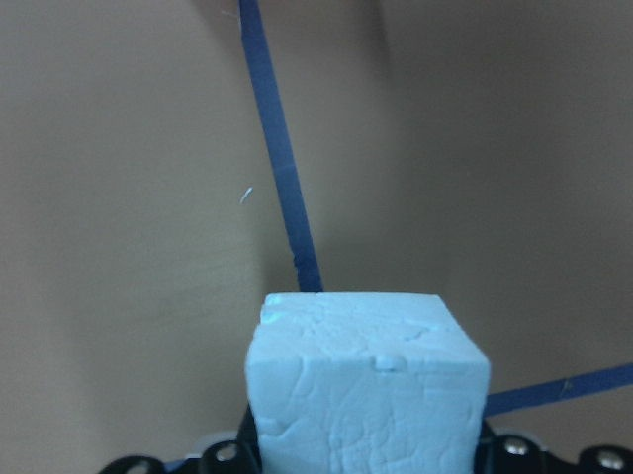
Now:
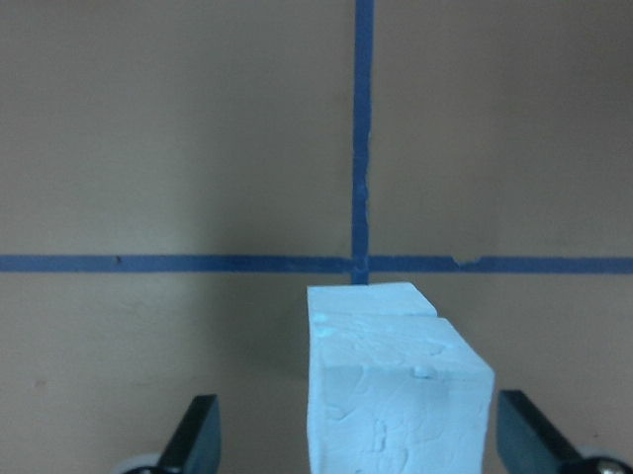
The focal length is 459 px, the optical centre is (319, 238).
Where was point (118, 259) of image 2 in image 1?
[563, 380]
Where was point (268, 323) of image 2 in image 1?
out of view
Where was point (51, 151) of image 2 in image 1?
[465, 266]
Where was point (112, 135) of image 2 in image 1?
[538, 230]
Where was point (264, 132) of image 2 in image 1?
out of view
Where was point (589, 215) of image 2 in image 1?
out of view
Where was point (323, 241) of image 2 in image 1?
out of view
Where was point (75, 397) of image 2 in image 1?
out of view
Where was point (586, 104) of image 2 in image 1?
out of view
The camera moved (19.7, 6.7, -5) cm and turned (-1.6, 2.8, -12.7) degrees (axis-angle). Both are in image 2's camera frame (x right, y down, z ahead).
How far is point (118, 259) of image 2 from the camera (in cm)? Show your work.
Same point in image 1: (563, 380)
Lens distortion: small
With the camera's turn undone = (563, 380) rotated by (1.6, -2.8, 12.7) degrees = (499, 409)
Parallax in x = 499 − 118 = 381 px
Pixels from centre = 499 − 319 = 180 px
Depth = (focal length × move right − pixels from centre × move ahead) / parallax = (459 × 19.7 − 180 × (-5)) / 381 = (9042.3 − (-900)) / 381 = 9942.3 / 381 = 26.1 cm
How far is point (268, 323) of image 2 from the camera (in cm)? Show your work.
Same point in image 1: out of view, so can't triangulate
Depth by eye ≈ 26.8 cm
